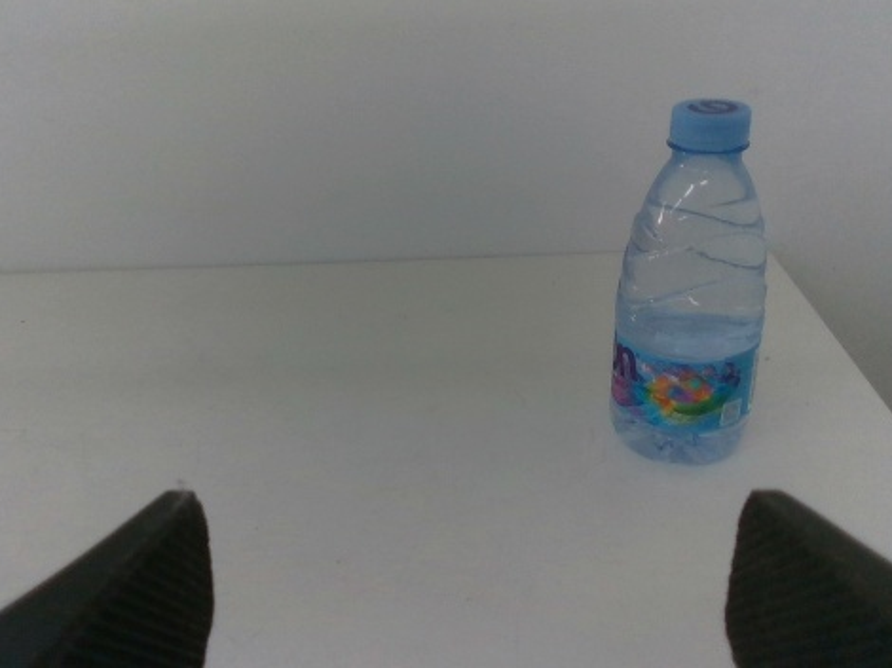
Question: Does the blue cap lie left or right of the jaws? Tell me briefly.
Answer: The blue cap? right.

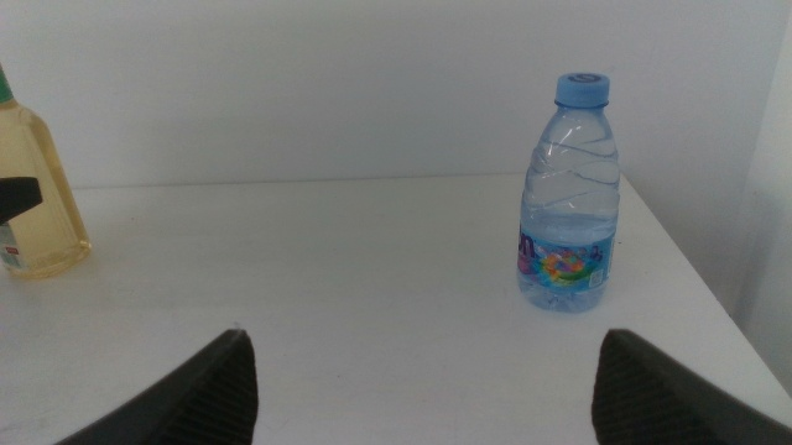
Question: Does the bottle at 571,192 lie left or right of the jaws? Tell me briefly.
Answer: The bottle at 571,192? right.

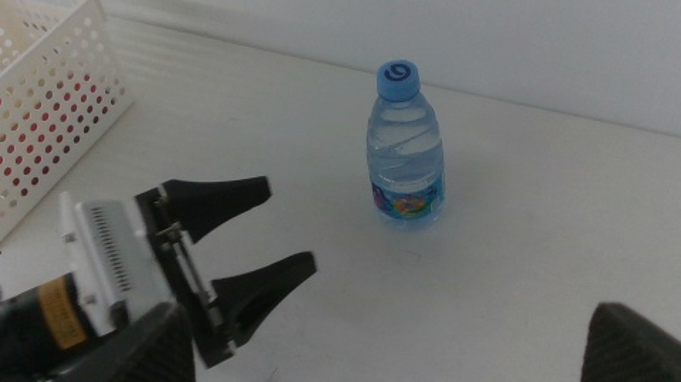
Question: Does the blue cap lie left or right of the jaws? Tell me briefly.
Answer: The blue cap? right.

